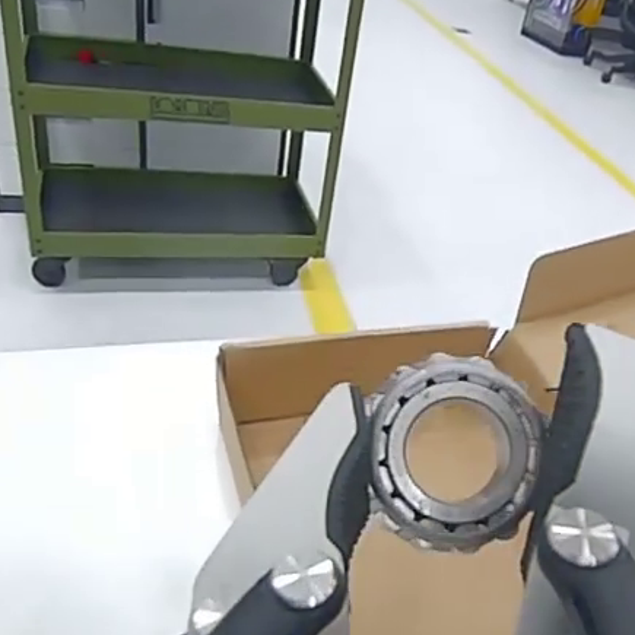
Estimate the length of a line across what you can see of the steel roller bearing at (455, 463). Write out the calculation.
Real size ≈ 3.3 cm
Edges: (455, 356), (455, 551)
Size in the image = 551 - 356 = 195 px
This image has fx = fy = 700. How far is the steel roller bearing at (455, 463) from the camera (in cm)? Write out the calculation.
Depth = focal length * real size / size in the image = 700 * 3.3 / 195 = 11.8 cm
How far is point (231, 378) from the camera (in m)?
0.466
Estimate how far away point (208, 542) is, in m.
0.425
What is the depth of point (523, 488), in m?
0.118
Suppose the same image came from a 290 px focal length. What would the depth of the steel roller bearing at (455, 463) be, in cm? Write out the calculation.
Depth = focal length * real size / size in the image = 290 * 3.3 / 195 = 4.9 cm
